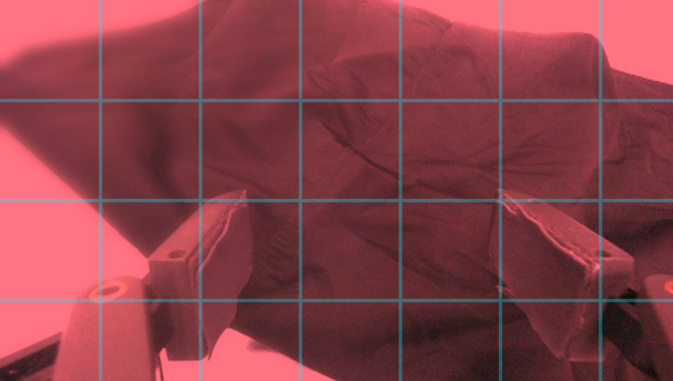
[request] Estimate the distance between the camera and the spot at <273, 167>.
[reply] 14.5 cm
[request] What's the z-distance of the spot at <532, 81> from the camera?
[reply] 18.8 cm
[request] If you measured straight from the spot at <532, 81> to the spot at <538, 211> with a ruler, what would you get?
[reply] 13.8 cm
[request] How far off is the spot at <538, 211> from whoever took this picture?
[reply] 8.1 cm
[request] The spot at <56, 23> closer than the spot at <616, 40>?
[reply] Yes
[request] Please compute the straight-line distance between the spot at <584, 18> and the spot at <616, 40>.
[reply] 2.7 cm
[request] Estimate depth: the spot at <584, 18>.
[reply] 25.2 cm
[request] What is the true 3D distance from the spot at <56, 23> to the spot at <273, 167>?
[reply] 13.5 cm
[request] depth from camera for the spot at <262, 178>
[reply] 14.2 cm
